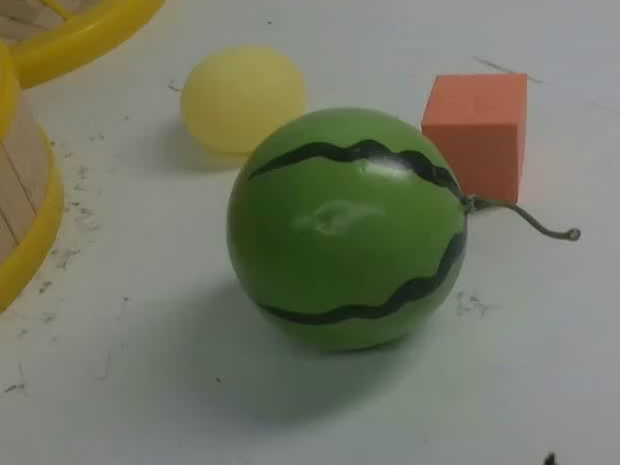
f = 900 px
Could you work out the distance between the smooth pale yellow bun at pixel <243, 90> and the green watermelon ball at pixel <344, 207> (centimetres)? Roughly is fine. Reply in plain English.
The distance of the smooth pale yellow bun at pixel <243, 90> from the green watermelon ball at pixel <344, 207> is about 14 cm.

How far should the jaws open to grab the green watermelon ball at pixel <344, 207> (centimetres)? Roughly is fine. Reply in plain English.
Side to side, the width of the green watermelon ball at pixel <344, 207> is about 7 cm.

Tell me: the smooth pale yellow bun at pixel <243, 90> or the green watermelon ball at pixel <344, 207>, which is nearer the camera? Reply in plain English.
The smooth pale yellow bun at pixel <243, 90> and the green watermelon ball at pixel <344, 207> differ in depth, and the closer of them is the green watermelon ball.

